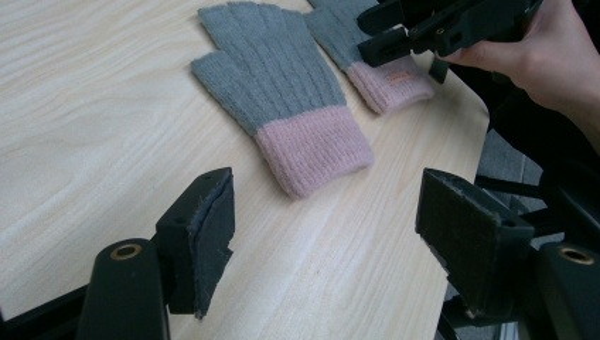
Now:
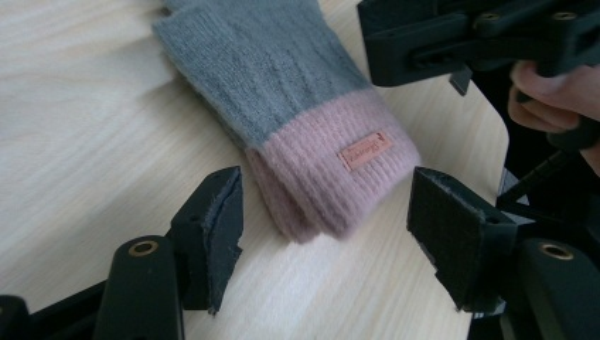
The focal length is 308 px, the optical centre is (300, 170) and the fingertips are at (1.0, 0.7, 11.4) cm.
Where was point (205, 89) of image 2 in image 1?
[221, 101]
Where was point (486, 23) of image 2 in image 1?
[412, 33]
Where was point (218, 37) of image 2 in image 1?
[229, 71]
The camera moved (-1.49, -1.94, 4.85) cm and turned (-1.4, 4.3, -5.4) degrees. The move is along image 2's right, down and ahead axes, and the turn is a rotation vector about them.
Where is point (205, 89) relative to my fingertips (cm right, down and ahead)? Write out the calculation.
Same point in image 1: (221, 101)
Lens distortion: small
Without the rotation = (221, 101) rotated by (1.4, -4.3, 5.4) degrees = (203, 83)
Shift in y = 83 - 89 = -6 px, too small to triangulate
Estimated depth ≈ 14.1 cm
Right of the camera = (x - centre x) * depth / focal length = (205 - 300) * 14.1 / 308 = -4.3 cm
Down from the camera = (y - centre y) * depth / focal length = (89 - 170) * 14.1 / 308 = -3.7 cm
Offset = (right, down, depth) - fingertips = (-4.3, -3.7, 14.1) - (1.0, 0.7, 11.4) = (-5.3, -4.4, 2.7) cm
Would the fingertips close on that exact spot? no
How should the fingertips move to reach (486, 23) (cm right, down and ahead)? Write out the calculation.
Same point in image 1: (412, 33)
Lens distortion: small
Without the rotation = (412, 33) rotated by (1.4, -4.3, 5.4) degrees = (400, 38)
Shift in x = 400 - 486 = -86 px
Pixels from centre = 400 - 300 = 100 px
Depth = (focal length * move right - pixels from centre * move ahead) / shift = (308 * (-1.49) - 100 * 4.85) / (-86) = (-458.92 - 485) / (-86) = -943.92 / (-86) = 11.0 cm
Right of the camera = (x - centre x) * depth / focal length = (486 - 300) * 11.0 / 308 = 6.6 cm
Down from the camera = (y - centre y) * depth / focal length = (23 - 170) * 11.0 / 308 = -5.2 cm
Offset = (right, down, depth) - fingertips = (6.6, -5.2, 11.0) - (1.0, 0.7, 11.4) = (5.6, -5.9, -0.4) cm
Would the fingertips close on that exact spot? no
